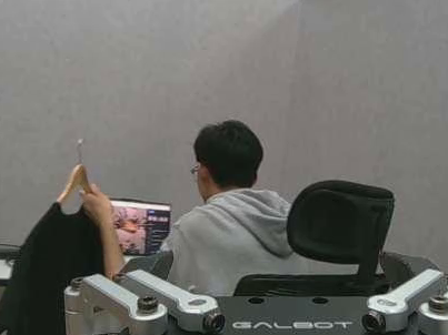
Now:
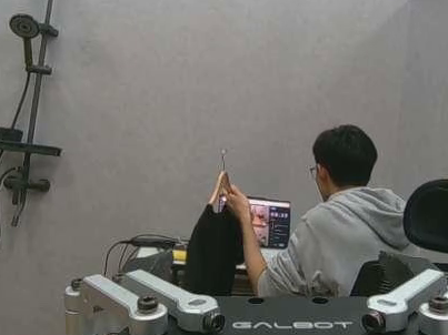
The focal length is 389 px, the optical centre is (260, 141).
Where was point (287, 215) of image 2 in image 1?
[167, 220]
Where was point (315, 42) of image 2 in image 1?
[205, 34]
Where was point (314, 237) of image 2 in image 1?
[188, 246]
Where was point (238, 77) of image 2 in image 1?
[116, 65]
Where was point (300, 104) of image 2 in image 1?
[187, 100]
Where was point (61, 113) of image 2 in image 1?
out of view
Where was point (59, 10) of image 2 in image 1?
out of view
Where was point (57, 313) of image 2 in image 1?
out of view
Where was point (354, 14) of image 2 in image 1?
[247, 9]
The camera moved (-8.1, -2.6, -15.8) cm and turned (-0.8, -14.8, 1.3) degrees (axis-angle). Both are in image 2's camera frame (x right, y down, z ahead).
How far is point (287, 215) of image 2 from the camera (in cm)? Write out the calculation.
Same point in image 1: (167, 220)
Lens distortion: small
Without the rotation = (167, 220) rotated by (0.8, 14.8, -1.3) degrees = (271, 213)
Shift in x = 271 - 287 = -16 px
Pixels from centre = 271 - 260 = 11 px
Depth = (focal length * move right - pixels from centre * move ahead) / shift = (389 * (-8.1) - 11 * (-15.8)) / (-16) = (-3150.9 - (-173.8)) / (-16) = -2977.1 / (-16) = 186.1 cm
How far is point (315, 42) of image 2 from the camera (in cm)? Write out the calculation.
Same point in image 1: (205, 34)
Lens distortion: small
Without the rotation = (205, 34) rotated by (0.8, 14.8, -1.3) degrees = (304, 29)
Shift in y = 29 - 42 = -13 px
Pixels from centre = 29 - 141 = -112 px
Depth = (focal length * move down - pixels from centre * move ahead) / shift = (389 * (-2.6) - (-112) * (-15.8)) / (-13) = (-1011.4 - 1769.6) / (-13) = -2781 / (-13) = 213.9 cm
